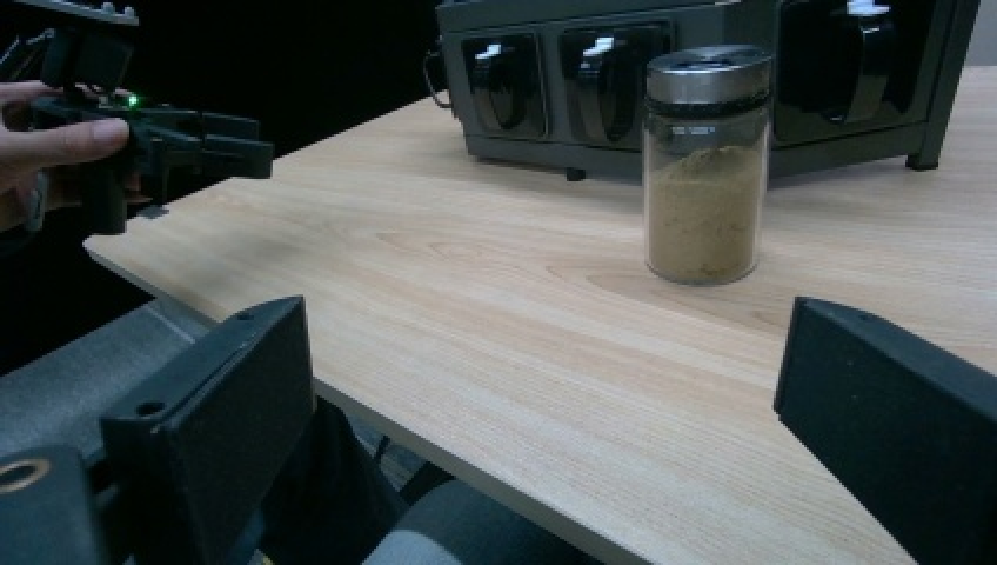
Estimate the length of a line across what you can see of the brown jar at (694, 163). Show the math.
True size ≈ 5.0 cm
Edges: (642, 162), (766, 166)
Apparent size = sqrt((766 - 642)^2 + (166 - 162)^2) = 124 px
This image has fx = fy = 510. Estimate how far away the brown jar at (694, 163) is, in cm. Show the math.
Depth = focal length * true size / apparent size = 510 * 5.0 / 124 = 20.6 cm
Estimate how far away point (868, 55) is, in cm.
23.6
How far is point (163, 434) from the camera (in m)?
0.056
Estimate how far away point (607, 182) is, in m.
0.357
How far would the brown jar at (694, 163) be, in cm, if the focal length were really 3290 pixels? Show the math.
Depth = focal length * true size / apparent size = 3290 * 5.0 / 124 = 132.7 cm
